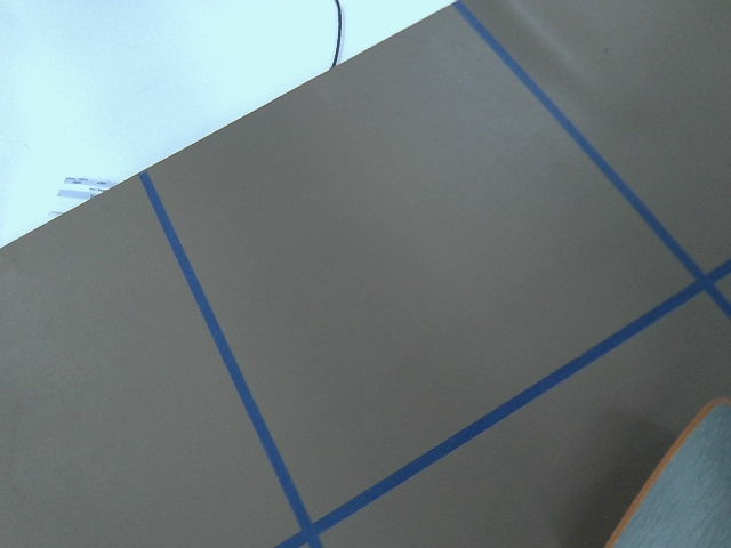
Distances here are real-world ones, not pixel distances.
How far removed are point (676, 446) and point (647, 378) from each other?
3.24 inches

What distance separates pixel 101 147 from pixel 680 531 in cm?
76.4

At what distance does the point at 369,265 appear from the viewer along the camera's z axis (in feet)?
1.67

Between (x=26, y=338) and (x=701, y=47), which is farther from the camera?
(x=701, y=47)

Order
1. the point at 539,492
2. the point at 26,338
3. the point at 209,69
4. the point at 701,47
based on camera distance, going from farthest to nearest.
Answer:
the point at 209,69, the point at 701,47, the point at 26,338, the point at 539,492

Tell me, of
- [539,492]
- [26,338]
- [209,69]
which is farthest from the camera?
[209,69]

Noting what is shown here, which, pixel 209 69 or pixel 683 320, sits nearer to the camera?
pixel 683 320

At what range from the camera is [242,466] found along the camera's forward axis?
0.46m

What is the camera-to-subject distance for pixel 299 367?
0.48 m

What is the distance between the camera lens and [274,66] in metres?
0.74

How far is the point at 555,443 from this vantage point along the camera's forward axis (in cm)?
43.7

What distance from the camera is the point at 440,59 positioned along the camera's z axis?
581mm

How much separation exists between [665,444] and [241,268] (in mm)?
402

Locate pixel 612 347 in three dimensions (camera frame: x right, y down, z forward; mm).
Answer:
(214, 62, 459)

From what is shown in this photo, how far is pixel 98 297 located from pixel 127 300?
3.1cm

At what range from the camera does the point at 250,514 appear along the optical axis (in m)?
0.44

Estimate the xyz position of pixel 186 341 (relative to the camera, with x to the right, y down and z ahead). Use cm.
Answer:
(-16.8, 6.2, 49.9)

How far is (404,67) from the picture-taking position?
1.911 ft

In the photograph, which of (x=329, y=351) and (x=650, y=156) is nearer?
(x=329, y=351)

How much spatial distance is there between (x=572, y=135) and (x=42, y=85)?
73.2cm

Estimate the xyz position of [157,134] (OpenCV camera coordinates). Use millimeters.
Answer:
(-282, -193, 718)

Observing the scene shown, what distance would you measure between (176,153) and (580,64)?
17.42 inches

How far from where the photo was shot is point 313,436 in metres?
0.46
